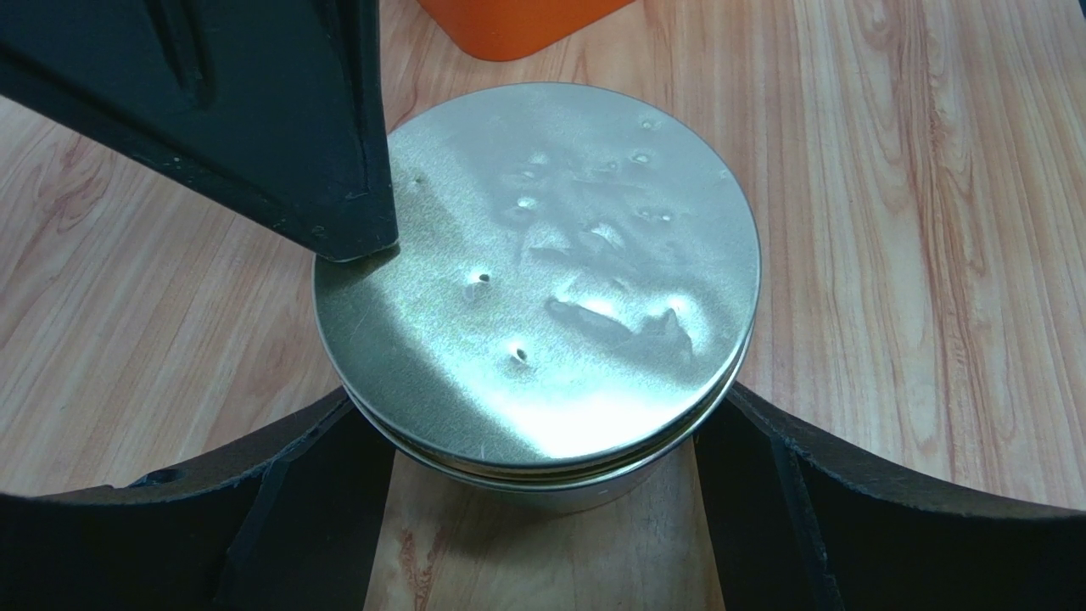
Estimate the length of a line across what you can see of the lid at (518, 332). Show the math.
Actual size ≈ 8.1 cm
Opposite edges: (437, 470), (652, 106)
Apparent size = sqrt((652 - 437)^2 + (470 - 106)^2) = 423 px
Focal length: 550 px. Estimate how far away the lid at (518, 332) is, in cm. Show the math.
Depth = focal length * actual size / apparent size = 550 * 8.1 / 423 = 10.5 cm
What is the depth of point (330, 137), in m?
0.08
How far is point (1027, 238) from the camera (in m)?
0.17
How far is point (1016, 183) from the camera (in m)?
0.18
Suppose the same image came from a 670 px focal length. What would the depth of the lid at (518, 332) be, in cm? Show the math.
Depth = focal length * actual size / apparent size = 670 * 8.1 / 423 = 12.8 cm
